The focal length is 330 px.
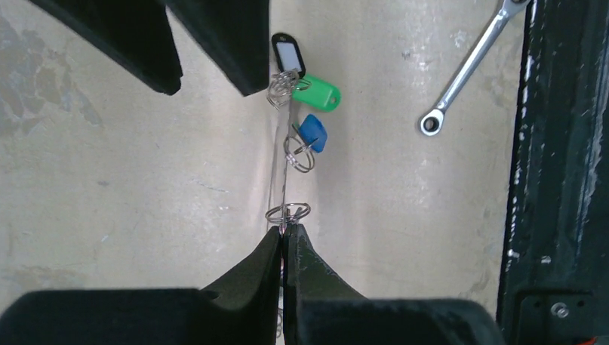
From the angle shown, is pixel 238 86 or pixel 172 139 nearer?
pixel 238 86

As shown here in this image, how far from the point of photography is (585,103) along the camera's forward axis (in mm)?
271

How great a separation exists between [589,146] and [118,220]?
0.427 m

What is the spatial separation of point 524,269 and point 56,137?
1.473 feet

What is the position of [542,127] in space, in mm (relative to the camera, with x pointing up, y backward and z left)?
(39, -278, -207)

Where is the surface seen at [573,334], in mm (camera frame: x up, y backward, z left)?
(-157, -308, -261)

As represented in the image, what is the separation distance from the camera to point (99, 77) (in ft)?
0.905

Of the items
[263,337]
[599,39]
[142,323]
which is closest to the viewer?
[142,323]

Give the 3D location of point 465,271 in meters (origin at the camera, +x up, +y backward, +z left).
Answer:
(-0.095, -0.308, -0.156)

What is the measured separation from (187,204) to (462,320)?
0.293 meters

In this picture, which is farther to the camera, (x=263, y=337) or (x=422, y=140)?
(x=422, y=140)

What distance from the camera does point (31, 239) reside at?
30.6cm

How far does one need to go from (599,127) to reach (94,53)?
0.434 m

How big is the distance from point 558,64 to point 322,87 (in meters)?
0.198

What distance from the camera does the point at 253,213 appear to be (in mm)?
298

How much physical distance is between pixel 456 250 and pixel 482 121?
0.398 feet

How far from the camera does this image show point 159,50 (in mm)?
122

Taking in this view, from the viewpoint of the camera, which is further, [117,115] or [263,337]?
[117,115]

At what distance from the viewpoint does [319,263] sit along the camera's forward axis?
9.8cm

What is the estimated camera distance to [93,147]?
288mm

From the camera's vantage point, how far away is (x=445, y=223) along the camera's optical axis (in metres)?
0.299

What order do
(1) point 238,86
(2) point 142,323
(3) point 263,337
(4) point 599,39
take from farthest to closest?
(4) point 599,39 → (1) point 238,86 → (3) point 263,337 → (2) point 142,323

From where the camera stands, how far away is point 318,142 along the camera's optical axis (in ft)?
0.894
